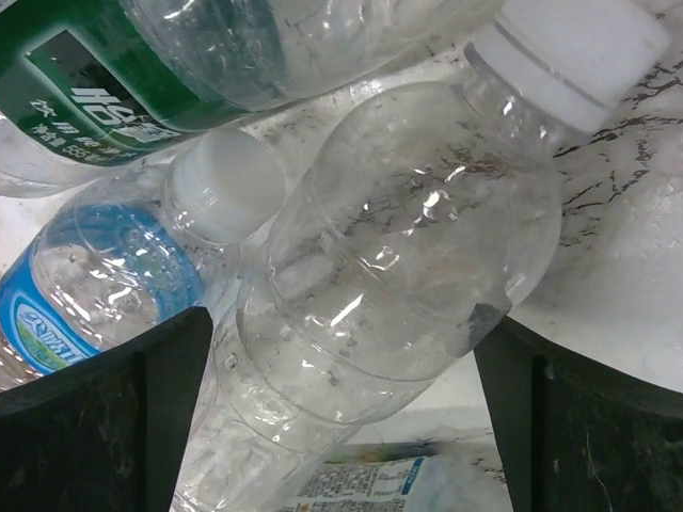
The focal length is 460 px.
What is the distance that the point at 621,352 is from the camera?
145 millimetres

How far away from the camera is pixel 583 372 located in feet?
0.286

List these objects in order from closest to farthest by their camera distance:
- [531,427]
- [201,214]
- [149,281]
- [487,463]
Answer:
[531,427] < [201,214] < [149,281] < [487,463]

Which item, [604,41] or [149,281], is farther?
[149,281]

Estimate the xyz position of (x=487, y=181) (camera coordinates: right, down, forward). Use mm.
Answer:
(33, -17, 103)

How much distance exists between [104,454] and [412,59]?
125 millimetres

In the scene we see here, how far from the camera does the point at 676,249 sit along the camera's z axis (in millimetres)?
127

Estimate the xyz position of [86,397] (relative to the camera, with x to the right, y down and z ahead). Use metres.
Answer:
(-0.046, 0.025, 0.084)

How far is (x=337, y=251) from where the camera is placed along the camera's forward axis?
0.108 m

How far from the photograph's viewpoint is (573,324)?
148mm

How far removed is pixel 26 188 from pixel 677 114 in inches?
7.68

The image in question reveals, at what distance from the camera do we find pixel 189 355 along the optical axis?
0.434 ft

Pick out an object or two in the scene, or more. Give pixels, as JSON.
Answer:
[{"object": "clear unlabelled bottle", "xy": [404, 256]}, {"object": "green-labelled clear bottle", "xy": [75, 84]}]

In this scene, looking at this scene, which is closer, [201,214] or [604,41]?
[604,41]

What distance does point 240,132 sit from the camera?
139 mm

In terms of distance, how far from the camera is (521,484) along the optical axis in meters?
0.105

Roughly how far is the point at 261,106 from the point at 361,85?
0.036 metres

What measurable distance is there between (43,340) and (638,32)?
0.664ft
